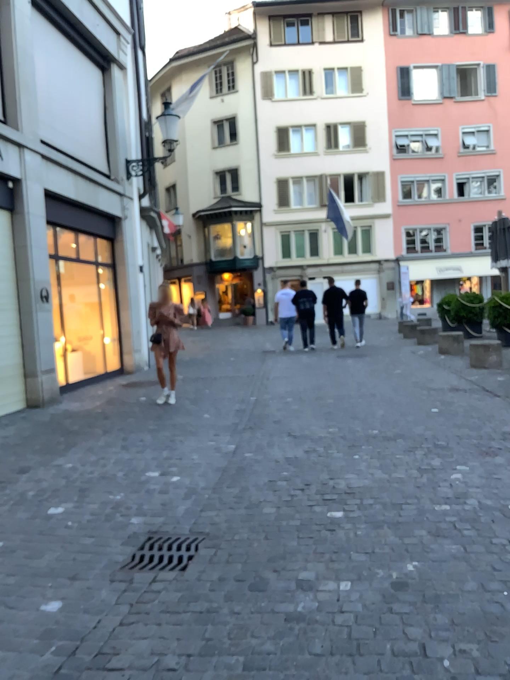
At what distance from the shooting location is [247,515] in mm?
3584

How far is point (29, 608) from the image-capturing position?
8.57 ft

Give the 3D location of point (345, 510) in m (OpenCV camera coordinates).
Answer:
(0.57, 1.10, 3.53)

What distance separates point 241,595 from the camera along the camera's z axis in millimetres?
2588

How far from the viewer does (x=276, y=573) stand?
109 inches

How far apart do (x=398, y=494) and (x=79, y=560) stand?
2005mm

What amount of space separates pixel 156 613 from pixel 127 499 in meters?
1.59

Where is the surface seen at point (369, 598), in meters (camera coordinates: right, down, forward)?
(0.50, 1.15, 2.47)

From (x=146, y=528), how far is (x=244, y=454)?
1.55 meters

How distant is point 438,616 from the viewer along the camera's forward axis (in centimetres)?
230

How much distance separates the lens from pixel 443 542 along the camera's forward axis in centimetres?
299

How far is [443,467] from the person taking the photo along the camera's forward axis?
421cm

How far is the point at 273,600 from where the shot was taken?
2514mm

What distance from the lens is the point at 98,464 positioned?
4.84 metres

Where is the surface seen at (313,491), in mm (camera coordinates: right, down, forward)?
(408, 1089, 3908)
